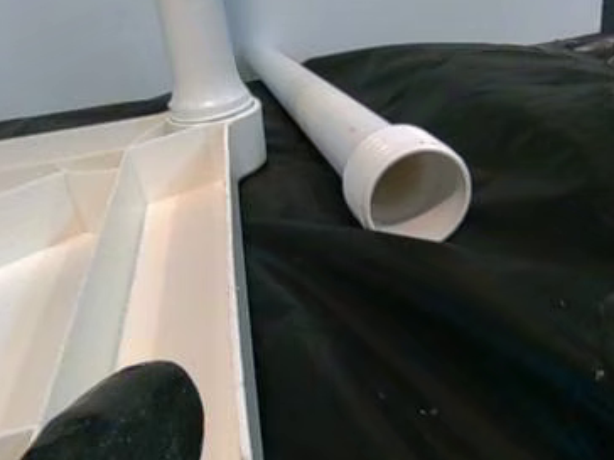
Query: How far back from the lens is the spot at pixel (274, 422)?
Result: Approx. 21.3 centimeters.
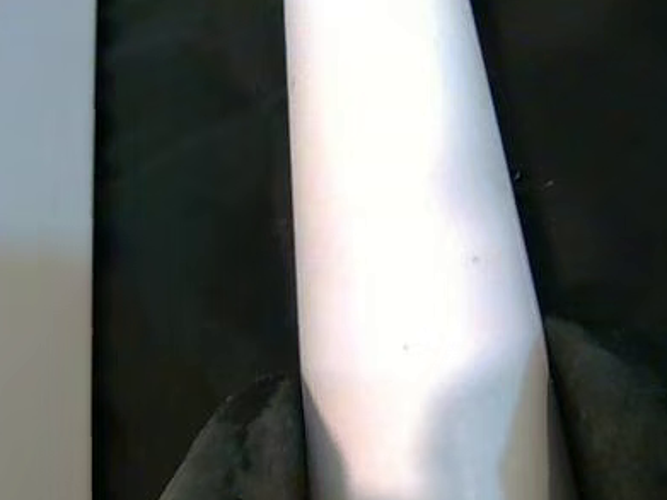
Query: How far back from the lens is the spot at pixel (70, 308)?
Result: Approx. 12.9 centimeters.
